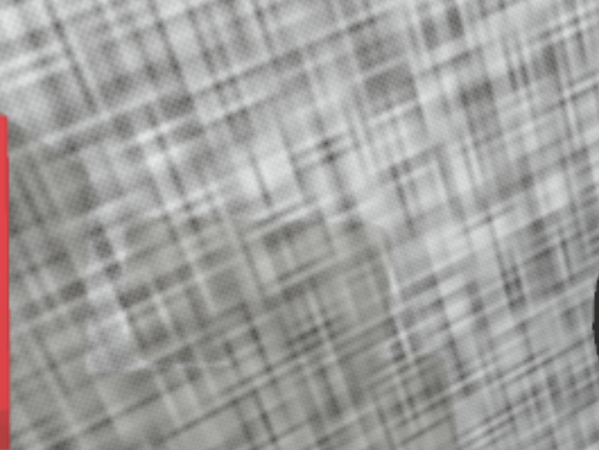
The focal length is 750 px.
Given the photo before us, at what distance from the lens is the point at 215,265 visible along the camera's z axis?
19.3 cm

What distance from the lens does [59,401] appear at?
18.1cm

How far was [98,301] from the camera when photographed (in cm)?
18.1

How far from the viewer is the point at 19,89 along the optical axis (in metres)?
0.17

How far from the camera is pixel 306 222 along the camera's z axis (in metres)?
0.20

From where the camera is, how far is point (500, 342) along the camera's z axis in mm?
235

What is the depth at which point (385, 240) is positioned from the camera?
212 mm

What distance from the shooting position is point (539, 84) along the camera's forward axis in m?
0.22

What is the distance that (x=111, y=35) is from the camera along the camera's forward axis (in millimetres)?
173
